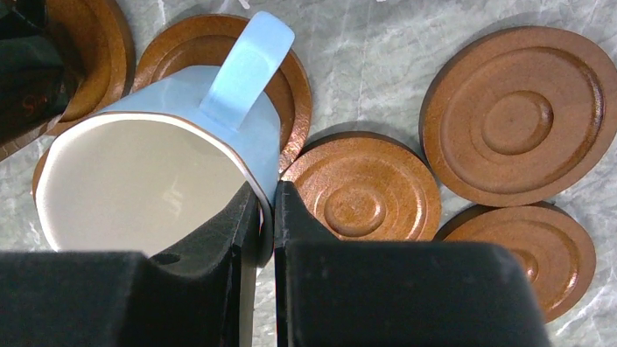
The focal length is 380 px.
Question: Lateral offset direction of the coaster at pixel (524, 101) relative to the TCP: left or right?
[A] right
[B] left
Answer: [A]

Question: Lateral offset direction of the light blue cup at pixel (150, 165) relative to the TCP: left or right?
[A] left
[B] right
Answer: [A]

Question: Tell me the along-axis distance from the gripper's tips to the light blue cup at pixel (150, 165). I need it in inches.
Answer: 0.6 in

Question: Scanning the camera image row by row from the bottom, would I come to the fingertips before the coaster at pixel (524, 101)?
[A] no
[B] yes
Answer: [B]

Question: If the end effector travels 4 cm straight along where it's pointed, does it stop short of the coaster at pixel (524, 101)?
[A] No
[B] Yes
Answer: [B]

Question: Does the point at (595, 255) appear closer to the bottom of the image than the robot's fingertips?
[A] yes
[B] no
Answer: [A]

